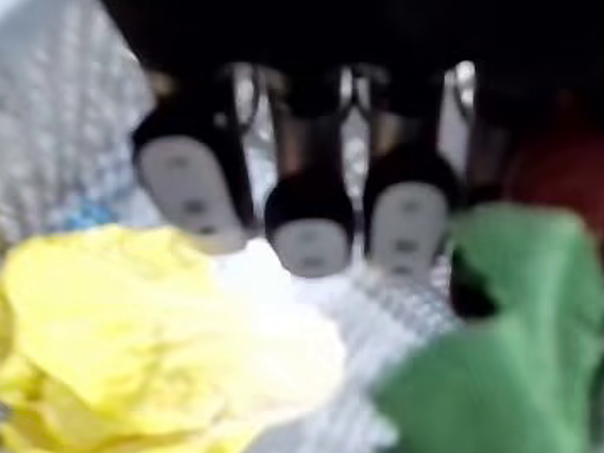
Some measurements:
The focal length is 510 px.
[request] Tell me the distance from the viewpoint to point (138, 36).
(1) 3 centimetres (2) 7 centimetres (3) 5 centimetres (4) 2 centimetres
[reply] 2
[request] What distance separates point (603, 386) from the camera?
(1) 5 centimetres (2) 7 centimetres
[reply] 2
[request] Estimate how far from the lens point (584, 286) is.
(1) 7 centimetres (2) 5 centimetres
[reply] 1
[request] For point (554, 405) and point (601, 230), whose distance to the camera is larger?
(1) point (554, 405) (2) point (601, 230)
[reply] 2
